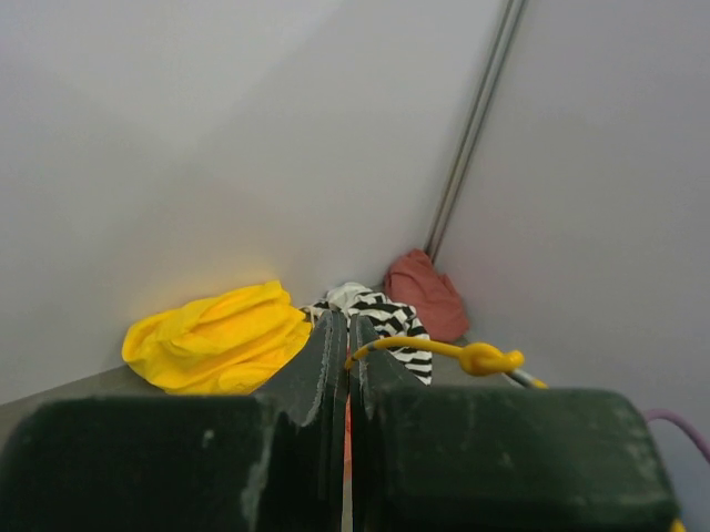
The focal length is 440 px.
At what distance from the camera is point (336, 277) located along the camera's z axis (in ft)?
3.14

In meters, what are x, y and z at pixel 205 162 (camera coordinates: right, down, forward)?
(-0.218, -0.154, 0.629)

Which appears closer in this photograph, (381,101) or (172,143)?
(172,143)

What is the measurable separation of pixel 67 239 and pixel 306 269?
1.387 ft

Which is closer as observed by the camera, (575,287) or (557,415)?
(557,415)

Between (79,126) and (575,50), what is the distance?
71.6 centimetres

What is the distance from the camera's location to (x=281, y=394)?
7.7 centimetres

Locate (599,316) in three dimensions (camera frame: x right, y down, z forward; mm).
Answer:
(421, 83, 748)

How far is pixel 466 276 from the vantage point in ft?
3.27

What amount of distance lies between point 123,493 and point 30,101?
1.949 ft

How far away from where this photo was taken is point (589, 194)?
714 mm

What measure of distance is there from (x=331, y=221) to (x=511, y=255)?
1.209ft

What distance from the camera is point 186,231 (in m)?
0.68

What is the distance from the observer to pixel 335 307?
0.92 m

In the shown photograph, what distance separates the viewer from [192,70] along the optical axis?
0.54 meters

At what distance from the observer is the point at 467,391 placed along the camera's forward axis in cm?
3.5

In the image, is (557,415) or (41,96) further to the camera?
(41,96)
